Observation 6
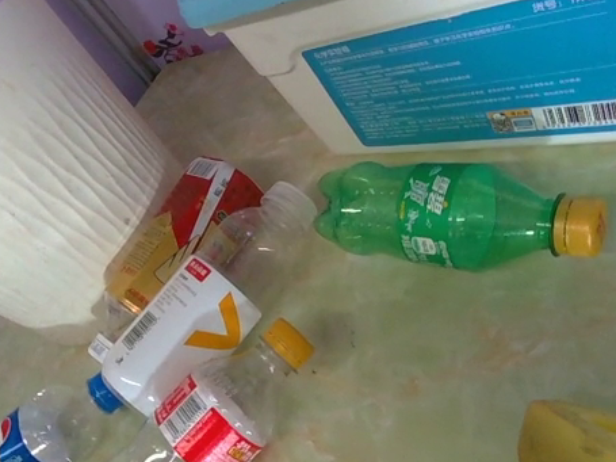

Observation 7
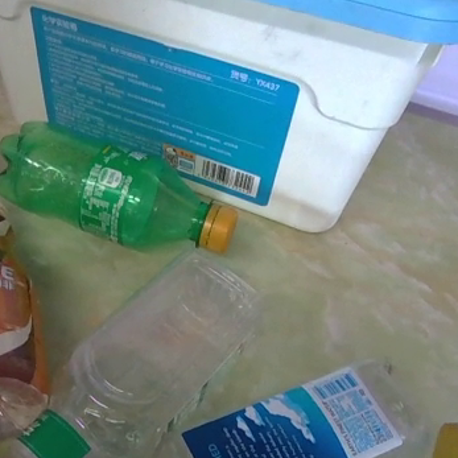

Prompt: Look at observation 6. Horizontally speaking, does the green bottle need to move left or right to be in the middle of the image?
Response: Left.

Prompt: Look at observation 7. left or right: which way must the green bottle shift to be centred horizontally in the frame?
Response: Right.

